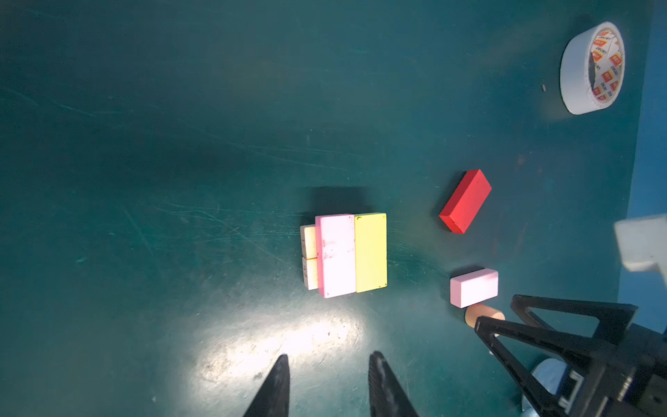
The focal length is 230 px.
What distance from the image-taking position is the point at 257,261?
0.191 metres

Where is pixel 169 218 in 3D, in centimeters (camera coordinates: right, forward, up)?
(-11.4, 16.6, 0.5)

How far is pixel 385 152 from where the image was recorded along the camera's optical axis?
0.223 m

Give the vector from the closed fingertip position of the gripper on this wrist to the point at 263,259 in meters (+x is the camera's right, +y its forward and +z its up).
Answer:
(-0.053, 0.098, 0.025)

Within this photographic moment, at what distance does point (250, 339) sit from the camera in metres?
0.195

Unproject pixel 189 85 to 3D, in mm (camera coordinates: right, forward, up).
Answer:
(-97, 162, 90)

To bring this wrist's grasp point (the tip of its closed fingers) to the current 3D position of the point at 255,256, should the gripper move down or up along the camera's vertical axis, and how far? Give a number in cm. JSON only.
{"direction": "up", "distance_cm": 2.7}

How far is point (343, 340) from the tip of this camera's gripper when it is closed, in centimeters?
14.5

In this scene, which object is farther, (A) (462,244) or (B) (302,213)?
(A) (462,244)

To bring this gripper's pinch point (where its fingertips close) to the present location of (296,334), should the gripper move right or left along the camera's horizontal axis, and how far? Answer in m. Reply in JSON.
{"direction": "left", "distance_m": 0.029}

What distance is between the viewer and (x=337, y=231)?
0.182 metres

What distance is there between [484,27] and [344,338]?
33.5 centimetres

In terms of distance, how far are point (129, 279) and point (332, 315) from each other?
0.524 ft

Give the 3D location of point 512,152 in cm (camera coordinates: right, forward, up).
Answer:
(22.2, 28.4, 8.3)

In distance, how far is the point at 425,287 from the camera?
258 mm

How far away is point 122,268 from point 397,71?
26.7 cm

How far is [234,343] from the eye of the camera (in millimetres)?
191

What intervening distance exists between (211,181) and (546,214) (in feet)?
1.358

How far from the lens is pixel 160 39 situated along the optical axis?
154mm

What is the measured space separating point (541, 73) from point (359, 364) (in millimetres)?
384

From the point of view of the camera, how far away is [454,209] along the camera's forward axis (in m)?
0.241

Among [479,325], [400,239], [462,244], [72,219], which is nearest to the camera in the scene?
[72,219]

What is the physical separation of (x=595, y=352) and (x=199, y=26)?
0.324 metres

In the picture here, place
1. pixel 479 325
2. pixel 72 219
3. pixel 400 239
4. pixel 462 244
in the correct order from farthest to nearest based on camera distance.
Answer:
1. pixel 462 244
2. pixel 400 239
3. pixel 479 325
4. pixel 72 219

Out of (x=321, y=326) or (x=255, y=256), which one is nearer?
(x=255, y=256)

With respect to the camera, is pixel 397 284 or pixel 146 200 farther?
pixel 397 284

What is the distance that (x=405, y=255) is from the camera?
24.4 centimetres
